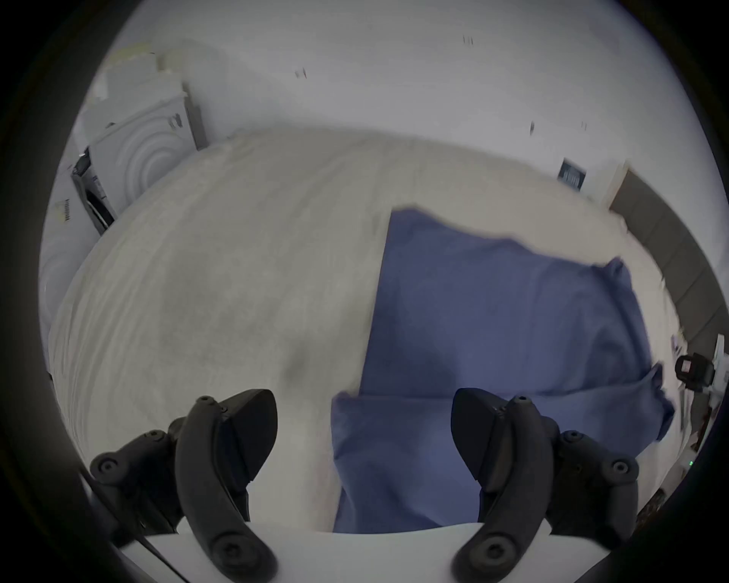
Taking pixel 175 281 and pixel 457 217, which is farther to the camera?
pixel 457 217

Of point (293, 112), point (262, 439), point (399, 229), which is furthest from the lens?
point (293, 112)

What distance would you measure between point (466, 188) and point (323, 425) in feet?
1.465

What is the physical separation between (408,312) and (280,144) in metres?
0.663

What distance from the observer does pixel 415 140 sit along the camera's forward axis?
23.86 inches

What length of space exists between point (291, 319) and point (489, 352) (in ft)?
0.617

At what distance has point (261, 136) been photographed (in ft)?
2.066

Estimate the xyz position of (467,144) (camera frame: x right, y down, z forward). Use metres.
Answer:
(0.422, -0.612, 0.688)

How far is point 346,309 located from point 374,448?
122 millimetres

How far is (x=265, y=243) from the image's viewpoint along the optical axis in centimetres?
24.6

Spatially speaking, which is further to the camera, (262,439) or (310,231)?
(310,231)

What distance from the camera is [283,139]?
0.570 m

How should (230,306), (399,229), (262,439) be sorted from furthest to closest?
(399,229) → (230,306) → (262,439)

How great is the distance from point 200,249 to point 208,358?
169 millimetres

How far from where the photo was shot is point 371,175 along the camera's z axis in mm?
367

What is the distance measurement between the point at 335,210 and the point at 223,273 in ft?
0.559

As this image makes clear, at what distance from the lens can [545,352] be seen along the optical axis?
173 millimetres

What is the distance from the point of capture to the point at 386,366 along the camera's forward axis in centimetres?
16.8

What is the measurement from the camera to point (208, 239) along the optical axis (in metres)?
0.252

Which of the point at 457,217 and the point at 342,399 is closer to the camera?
the point at 342,399

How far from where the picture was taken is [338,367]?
6.62 inches

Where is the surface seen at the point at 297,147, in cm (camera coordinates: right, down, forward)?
(-18.9, -40.3, 49.3)

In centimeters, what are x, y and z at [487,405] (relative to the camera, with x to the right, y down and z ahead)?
(5.0, 4.7, 7.1)
